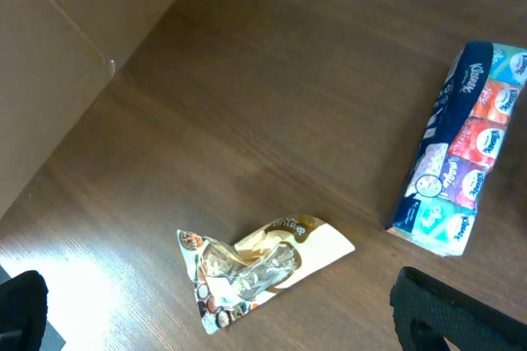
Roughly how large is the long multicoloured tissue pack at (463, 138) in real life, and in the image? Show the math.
Real size: about 26.8 cm
Edges: (422, 246), (500, 45)
Apparent size = sqrt((500 - 422)^2 + (246 - 45)^2) = 216 px
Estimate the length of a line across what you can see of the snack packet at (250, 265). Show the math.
Real size: about 19.9 cm
Edges: (193, 282), (345, 238)
Apparent size = sqrt((345 - 193)^2 + (282 - 238)^2) = 158 px
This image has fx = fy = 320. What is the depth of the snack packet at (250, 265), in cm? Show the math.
Distance from the camera = focal length * real size / apparent size = 320 * 19.9 / 158 = 40.3 cm
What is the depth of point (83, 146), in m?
0.562
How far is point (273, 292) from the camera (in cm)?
40.8
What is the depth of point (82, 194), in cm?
53.3
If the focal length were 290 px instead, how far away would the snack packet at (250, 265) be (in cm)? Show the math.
Distance from the camera = focal length * real size / apparent size = 290 * 19.9 / 158 = 36.5 cm
